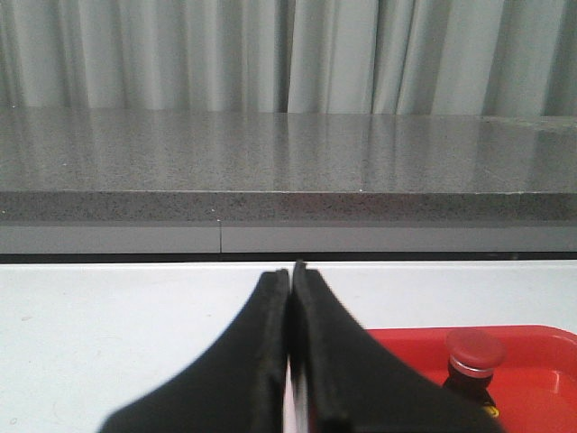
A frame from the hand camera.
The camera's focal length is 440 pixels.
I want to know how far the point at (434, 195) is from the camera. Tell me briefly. Estimated at 556 millimetres.
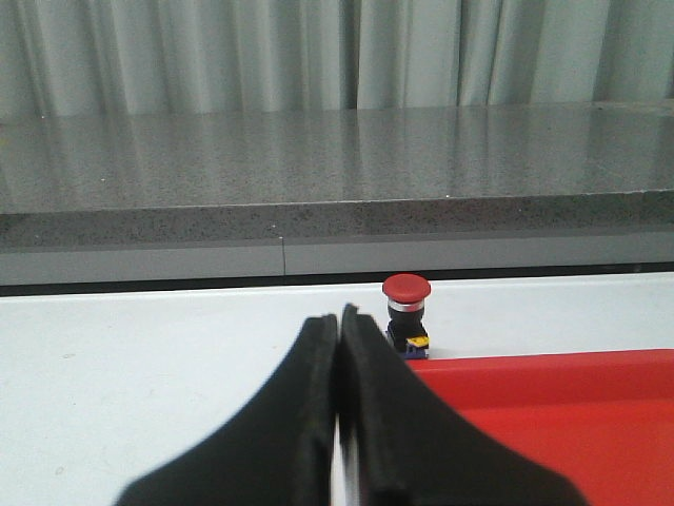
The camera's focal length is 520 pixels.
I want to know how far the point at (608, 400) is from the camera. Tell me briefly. Estimated at 385 millimetres.
